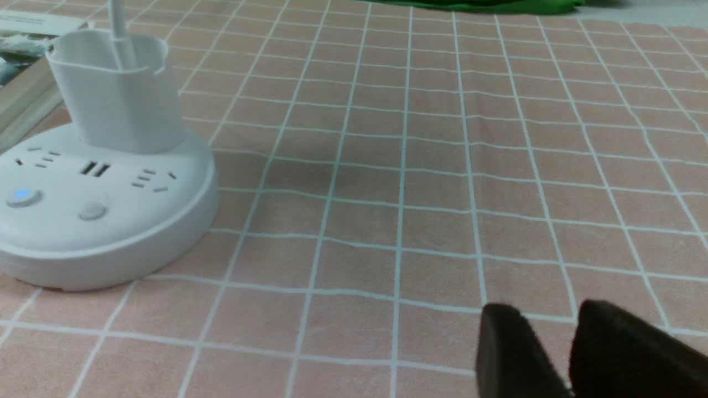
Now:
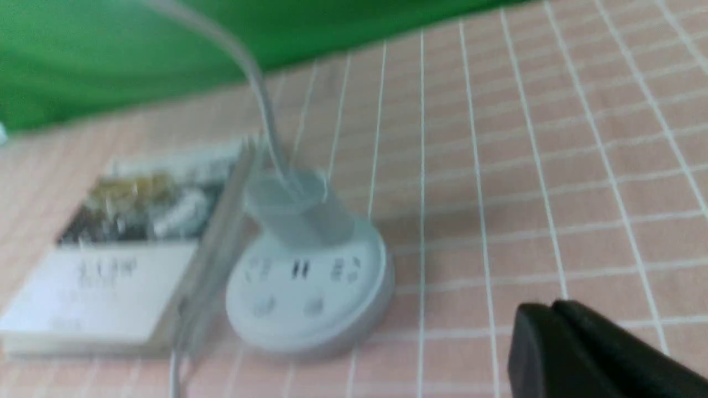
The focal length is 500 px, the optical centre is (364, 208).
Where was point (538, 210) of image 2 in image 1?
[392, 183]
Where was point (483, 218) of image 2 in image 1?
[335, 177]
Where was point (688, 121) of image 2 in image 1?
[551, 143]
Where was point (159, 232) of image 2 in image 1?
out of view
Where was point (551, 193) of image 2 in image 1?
[409, 170]
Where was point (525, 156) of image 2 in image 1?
[394, 133]
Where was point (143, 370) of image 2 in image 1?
out of view
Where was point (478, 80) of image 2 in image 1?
[368, 57]
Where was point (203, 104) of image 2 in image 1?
out of view
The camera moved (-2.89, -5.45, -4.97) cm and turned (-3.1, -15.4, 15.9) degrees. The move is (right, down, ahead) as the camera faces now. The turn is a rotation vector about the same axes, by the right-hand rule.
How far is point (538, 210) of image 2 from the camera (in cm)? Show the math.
Same point in image 1: (392, 183)
Lens distortion: small
With the camera's turn undone = (392, 183) rotated by (3.1, 15.4, -15.9) degrees = (518, 128)
Parallax in y = 128 - 210 = -82 px
Pixels from centre = 128 - 208 = -80 px
Depth = (focal length * move down - pixels from centre * move ahead) / parallax = (500 * (-5.45) - (-80) * (-4.97)) / (-82) = (-2725 - 397.6) / (-82) = -3122.6 / (-82) = 38.1 cm
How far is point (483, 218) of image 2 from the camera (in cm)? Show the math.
Same point in image 1: (335, 177)
Lens distortion: small
With the camera's turn undone = (335, 177) rotated by (3.1, 15.4, -15.9) degrees = (458, 140)
Parallax in y = 140 - 218 = -78 px
Pixels from centre = 140 - 208 = -68 px
Depth = (focal length * move down - pixels from centre * move ahead) / parallax = (500 * (-5.45) - (-68) * (-4.97)) / (-78) = (-2725 - 337.96) / (-78) = -3062.96 / (-78) = 39.3 cm
